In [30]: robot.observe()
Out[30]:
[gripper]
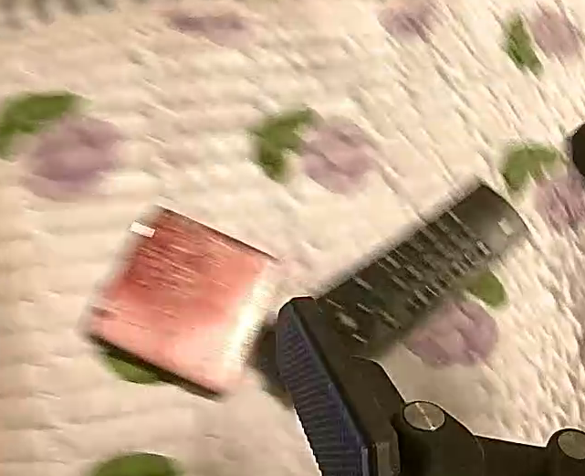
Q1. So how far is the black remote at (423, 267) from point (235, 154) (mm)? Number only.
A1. 108

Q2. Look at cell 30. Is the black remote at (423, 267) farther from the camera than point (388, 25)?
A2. No.

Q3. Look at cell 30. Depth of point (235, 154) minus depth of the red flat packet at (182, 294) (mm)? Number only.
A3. 49

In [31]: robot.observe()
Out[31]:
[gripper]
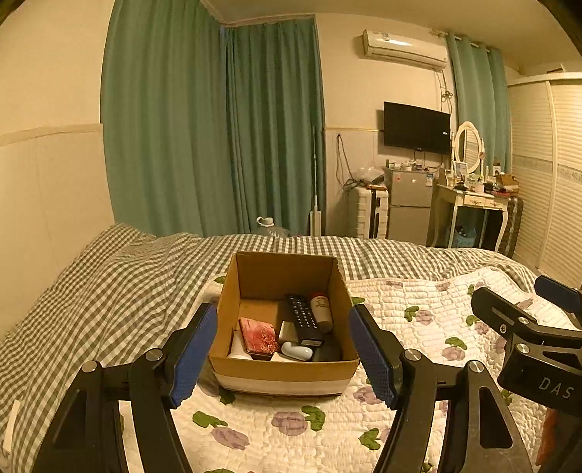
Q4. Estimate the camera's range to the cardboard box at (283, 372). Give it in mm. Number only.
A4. 233

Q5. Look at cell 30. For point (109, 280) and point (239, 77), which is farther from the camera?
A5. point (239, 77)

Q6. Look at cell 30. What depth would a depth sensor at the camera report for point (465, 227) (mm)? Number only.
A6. 284

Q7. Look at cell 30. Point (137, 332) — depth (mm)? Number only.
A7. 216

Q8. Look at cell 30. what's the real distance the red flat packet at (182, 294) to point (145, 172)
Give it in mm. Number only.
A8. 64

